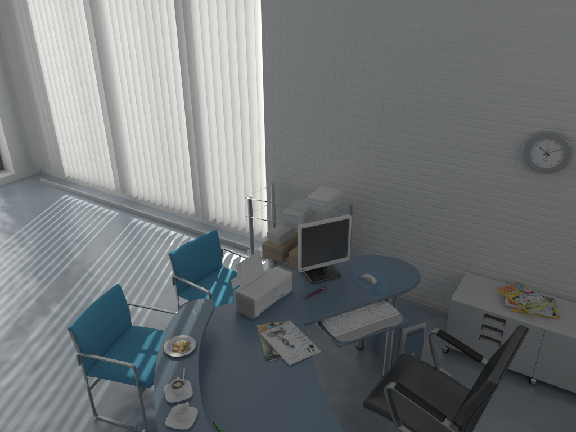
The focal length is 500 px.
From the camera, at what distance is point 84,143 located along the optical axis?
6.15m

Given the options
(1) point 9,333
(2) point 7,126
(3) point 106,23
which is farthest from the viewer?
(2) point 7,126

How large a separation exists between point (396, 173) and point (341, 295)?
1.27m

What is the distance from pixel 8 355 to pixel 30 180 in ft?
12.6

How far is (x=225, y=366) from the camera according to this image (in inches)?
101

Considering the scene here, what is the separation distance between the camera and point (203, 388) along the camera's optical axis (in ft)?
7.94

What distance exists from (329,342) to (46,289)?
262cm

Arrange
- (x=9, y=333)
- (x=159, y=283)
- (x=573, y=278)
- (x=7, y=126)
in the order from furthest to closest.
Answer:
(x=7, y=126)
(x=159, y=283)
(x=9, y=333)
(x=573, y=278)

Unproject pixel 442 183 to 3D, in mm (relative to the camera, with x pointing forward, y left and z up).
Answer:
(3747, -1160, 243)

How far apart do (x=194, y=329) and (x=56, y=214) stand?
4.11m

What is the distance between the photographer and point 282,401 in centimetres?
234

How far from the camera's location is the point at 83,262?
4.96m

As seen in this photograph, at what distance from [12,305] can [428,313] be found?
3.57 metres

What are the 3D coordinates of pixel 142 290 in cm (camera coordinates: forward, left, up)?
(451, 131, -67)

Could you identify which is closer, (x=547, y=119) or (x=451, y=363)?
(x=547, y=119)

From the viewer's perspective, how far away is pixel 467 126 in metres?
3.49

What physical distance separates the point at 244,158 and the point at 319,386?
280 cm

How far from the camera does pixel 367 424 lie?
3154 millimetres

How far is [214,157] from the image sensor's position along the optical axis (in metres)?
5.04

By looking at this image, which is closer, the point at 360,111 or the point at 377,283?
the point at 377,283

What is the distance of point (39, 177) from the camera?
7.05 meters

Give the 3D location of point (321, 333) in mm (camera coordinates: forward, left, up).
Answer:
(3949, -265, -933)

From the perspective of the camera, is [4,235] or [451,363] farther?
[4,235]
